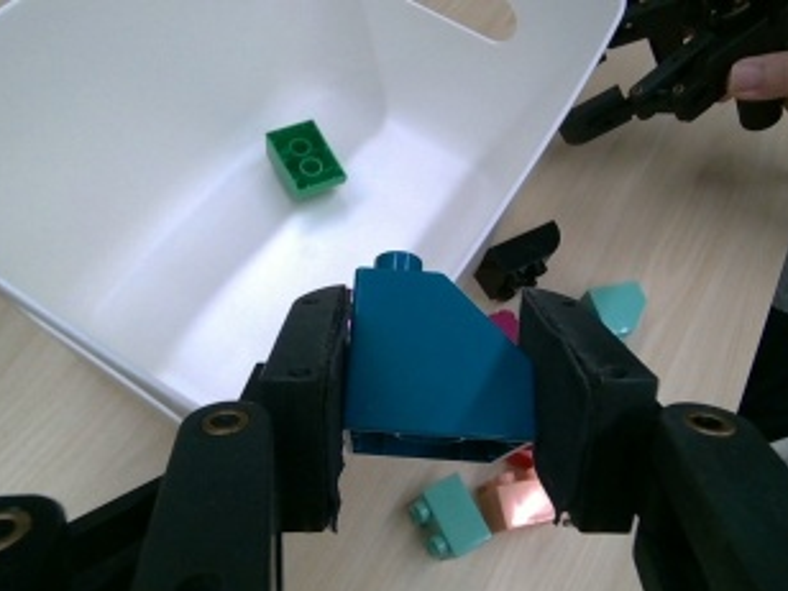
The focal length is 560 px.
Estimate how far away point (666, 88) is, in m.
0.301
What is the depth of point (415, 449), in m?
0.100
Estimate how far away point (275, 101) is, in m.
0.358
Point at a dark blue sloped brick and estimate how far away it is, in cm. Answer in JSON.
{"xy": [428, 359], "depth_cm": 9.8}
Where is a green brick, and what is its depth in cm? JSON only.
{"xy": [305, 159], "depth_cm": 32.8}
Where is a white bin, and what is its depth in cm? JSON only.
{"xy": [39, 180], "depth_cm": 23.5}
